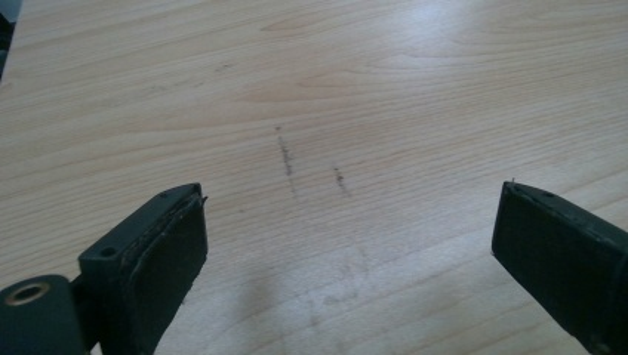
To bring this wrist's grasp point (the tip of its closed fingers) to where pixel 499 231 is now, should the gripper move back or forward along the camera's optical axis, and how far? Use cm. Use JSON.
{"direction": "back", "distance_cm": 2.0}

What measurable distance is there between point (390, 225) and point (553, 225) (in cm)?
6.3

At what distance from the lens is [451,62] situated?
0.578 feet

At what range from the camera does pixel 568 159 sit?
0.462 ft

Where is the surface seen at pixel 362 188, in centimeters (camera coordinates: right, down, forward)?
(2.2, 0.5, 14.1)

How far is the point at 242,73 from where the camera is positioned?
7.22 inches

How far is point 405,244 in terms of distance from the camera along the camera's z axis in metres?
0.13

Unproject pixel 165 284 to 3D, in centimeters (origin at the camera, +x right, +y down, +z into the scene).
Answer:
(-3.3, 2.4, 7.2)

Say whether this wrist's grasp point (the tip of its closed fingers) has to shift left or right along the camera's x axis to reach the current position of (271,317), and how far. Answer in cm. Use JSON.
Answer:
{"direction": "left", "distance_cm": 2.6}

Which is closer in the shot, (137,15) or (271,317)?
(271,317)

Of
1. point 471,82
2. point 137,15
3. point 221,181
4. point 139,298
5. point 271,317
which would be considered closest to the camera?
point 139,298

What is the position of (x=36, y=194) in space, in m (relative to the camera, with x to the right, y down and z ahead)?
(-0.131, 0.008, 0.151)

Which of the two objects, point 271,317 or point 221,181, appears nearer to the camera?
point 271,317

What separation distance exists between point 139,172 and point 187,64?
0.248 ft

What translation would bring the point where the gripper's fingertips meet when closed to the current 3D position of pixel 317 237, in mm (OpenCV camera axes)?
(-9, 18, 19)

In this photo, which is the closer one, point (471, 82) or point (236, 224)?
point (236, 224)

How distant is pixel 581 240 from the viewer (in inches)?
2.64

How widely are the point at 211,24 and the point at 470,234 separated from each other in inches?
7.75

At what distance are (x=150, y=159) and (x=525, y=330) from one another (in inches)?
6.74

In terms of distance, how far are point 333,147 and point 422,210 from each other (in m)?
0.05

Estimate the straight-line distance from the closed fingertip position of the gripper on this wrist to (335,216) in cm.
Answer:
2.5

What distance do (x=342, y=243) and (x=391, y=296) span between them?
0.03m

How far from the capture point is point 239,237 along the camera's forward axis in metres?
0.13

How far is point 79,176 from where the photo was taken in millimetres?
155

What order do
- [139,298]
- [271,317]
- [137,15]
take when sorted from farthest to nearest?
[137,15]
[271,317]
[139,298]

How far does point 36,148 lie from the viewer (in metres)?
0.17

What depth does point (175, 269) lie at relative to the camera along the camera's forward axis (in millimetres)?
76
